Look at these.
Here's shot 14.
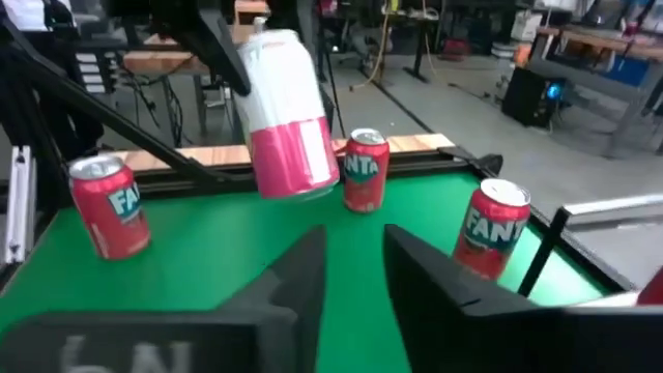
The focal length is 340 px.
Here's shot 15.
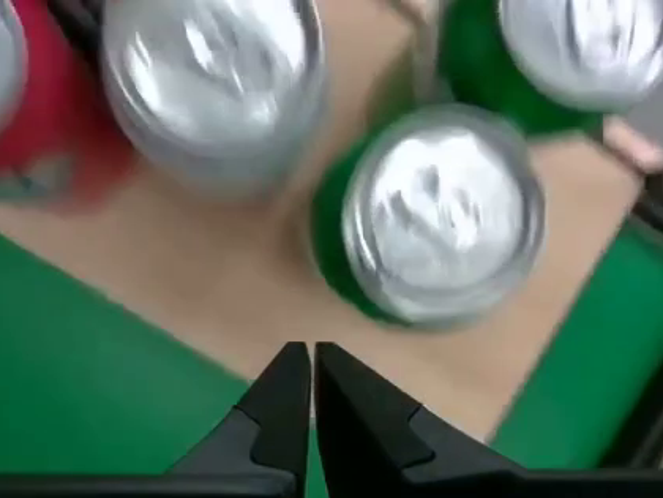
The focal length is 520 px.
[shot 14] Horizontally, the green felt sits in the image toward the left.
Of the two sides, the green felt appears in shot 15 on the right.
